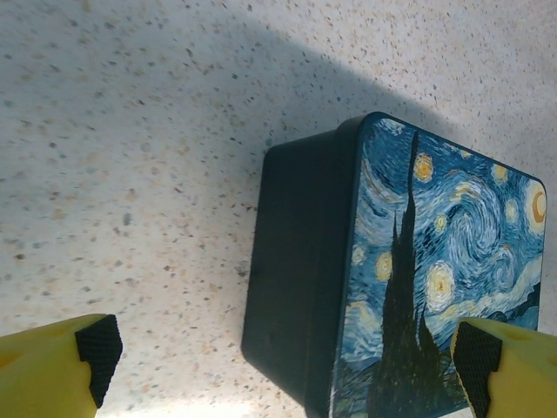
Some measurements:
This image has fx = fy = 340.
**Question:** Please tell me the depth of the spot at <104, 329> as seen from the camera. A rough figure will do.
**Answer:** 87 millimetres

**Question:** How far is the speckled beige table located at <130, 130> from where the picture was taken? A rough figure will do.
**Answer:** 152 millimetres

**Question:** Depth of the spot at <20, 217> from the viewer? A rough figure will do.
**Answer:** 131 millimetres

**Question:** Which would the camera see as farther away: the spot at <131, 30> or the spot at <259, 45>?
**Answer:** the spot at <259, 45>

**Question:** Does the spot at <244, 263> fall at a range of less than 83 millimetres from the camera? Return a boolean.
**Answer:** false

